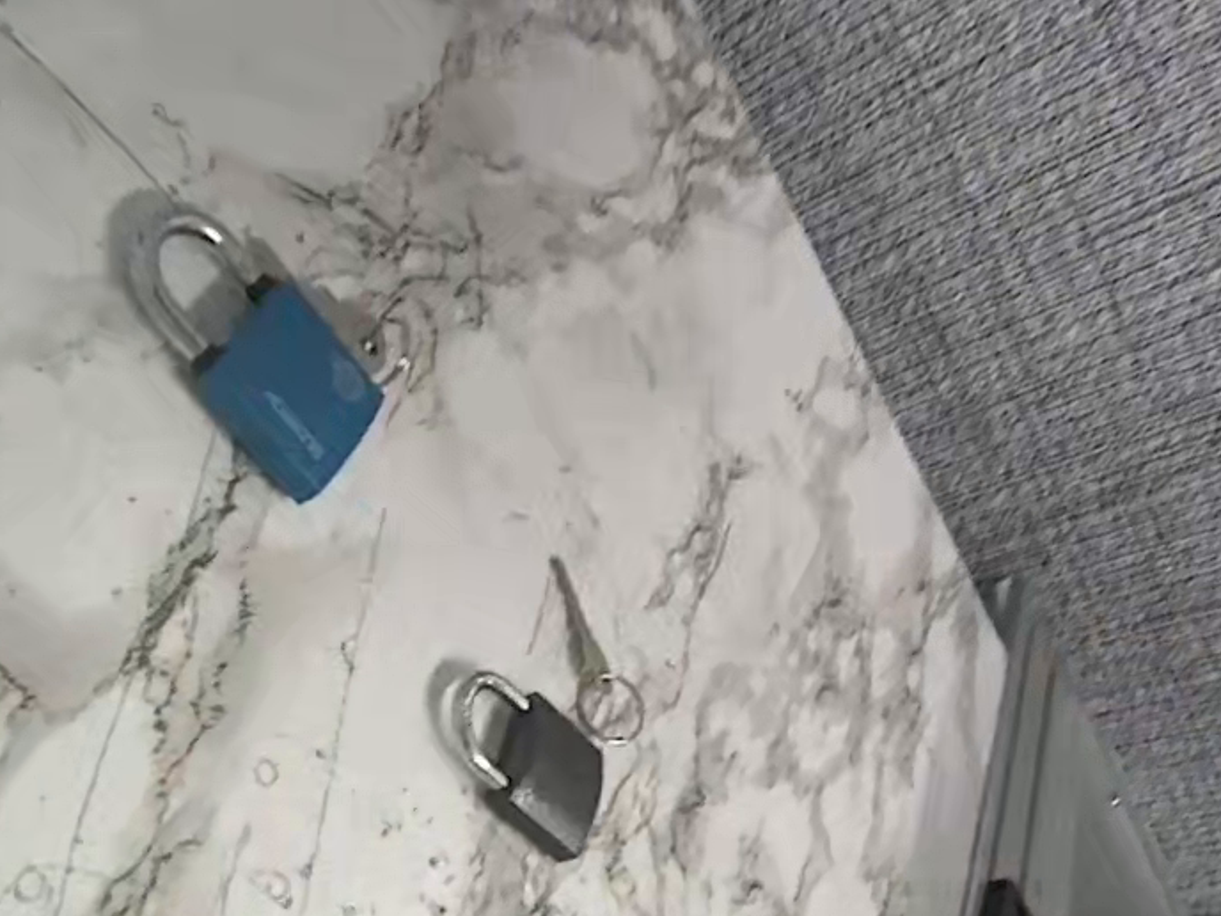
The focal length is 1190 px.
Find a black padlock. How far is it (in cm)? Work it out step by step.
Location: (543, 771)
Opposite edges: (458, 700), (596, 817)
Size in the image = sqrt((596 - 458)**2 + (817 - 700)**2) = 181 px
True size ~ 4.6 cm
Distance from the camera = focal length * true size / size in the image = 1190 * 4.6 / 181 = 30.2 cm
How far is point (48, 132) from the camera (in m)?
0.248
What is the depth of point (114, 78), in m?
0.264
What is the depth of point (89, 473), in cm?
23.6
